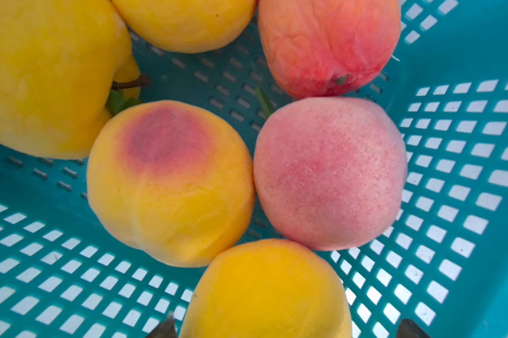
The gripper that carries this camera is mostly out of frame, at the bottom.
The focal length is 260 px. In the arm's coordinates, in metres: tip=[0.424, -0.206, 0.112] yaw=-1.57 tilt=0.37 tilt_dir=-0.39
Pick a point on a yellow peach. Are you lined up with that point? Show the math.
Yellow peach: pixel (263, 325)
Spot straight below the gripper: (281, 331)
Gap right in the image ≈ -0.007 m
Gap up in the image ≈ 0.003 m
Image right, in the arm's axes = (cos(yaw), sin(yaw)) = (cos(-1.57), sin(-1.57)) = (0.001, -1.000)
Image up, in the arm's axes = (-sin(yaw), cos(yaw)) = (1.000, 0.001)
Move = gap right · image right + gap up · image up = -0.007 · (0.001, -1.000) + 0.003 · (1.000, 0.001) = (0.003, 0.007) m
Goal = tip + move = (0.424, -0.206) + (0.003, 0.007) = (0.427, -0.199) m
Distance to move = √(0.003² + 0.007²) = 0.008 m
Lined up (within 0.02 m)? 0.008 < 0.02, so yes
